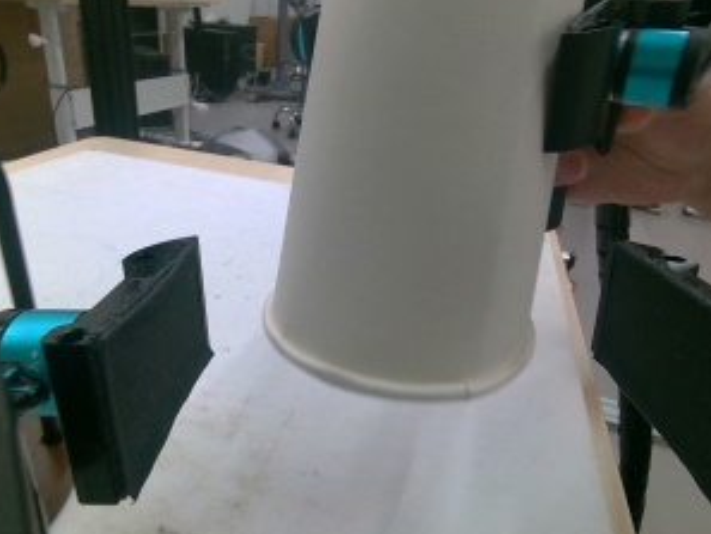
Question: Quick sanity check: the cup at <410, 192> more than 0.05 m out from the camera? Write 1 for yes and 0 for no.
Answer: 1

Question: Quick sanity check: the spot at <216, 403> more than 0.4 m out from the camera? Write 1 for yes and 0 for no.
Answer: 0

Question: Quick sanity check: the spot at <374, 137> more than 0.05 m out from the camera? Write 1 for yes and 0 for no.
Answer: 1

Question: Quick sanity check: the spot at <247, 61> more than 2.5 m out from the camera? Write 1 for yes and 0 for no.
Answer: 1

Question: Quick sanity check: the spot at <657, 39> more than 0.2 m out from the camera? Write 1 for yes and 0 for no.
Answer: 0

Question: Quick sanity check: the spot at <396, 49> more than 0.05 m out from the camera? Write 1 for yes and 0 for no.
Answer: 1

